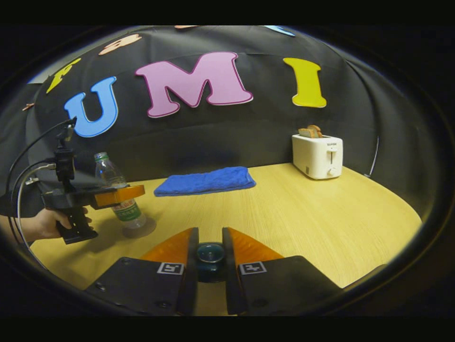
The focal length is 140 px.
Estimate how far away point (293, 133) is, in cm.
46.3
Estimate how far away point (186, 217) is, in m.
0.353
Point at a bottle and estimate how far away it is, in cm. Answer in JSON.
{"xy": [108, 175], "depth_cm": 22.9}
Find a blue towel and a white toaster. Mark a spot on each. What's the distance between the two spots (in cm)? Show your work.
Blue towel: pixel (230, 178), depth: about 48.4 cm
White toaster: pixel (316, 151), depth: about 33.0 cm
Offset in the image plane: about 27.5 cm
Depth offset = 48.4 - 33.0 = 15.4 cm
Total distance = sqrt(offset in the image plane^2 + depth offset^2) = sqrt(27.5^2 + 15.4^2) = 31.5 cm
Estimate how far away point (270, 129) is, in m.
0.464
